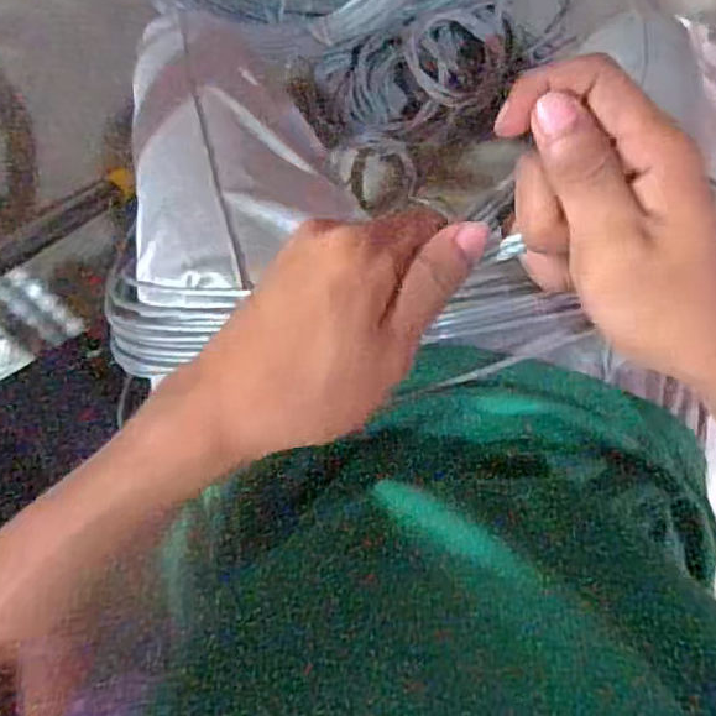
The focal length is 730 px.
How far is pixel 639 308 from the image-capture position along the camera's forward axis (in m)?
0.257

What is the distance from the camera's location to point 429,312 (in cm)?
28.3

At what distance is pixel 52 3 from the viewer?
1.093 meters

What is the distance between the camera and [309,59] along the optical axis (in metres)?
1.020

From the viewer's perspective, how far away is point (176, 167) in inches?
20.17

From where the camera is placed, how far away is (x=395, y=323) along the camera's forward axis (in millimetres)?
279

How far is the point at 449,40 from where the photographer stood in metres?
0.978

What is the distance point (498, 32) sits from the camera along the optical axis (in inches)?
38.24

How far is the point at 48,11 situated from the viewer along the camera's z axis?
1.095 metres
